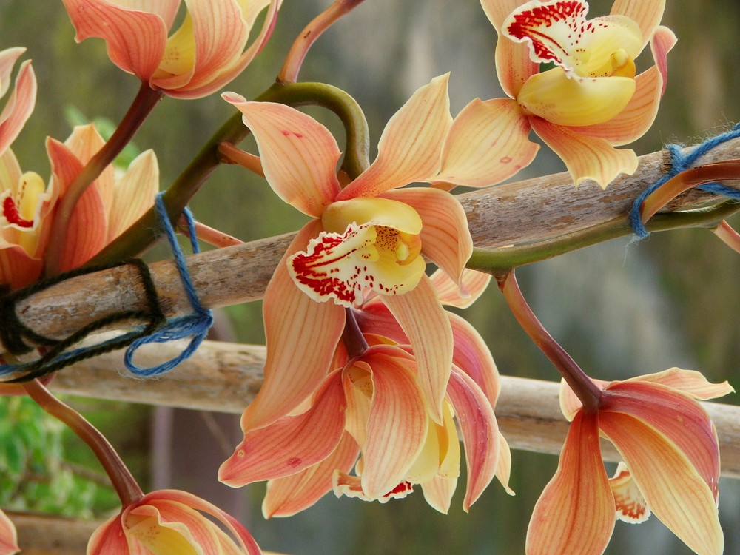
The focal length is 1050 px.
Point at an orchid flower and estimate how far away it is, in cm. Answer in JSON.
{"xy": [357, 244], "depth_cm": 25.1}
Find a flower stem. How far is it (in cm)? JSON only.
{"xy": [95, 170], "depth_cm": 32.0}
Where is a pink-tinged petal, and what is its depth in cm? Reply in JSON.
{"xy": [293, 343], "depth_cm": 26.0}
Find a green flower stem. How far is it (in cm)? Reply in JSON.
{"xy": [234, 136], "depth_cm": 29.8}
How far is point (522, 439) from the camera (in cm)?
38.2
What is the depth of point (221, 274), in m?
0.289
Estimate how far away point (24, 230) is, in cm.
31.9
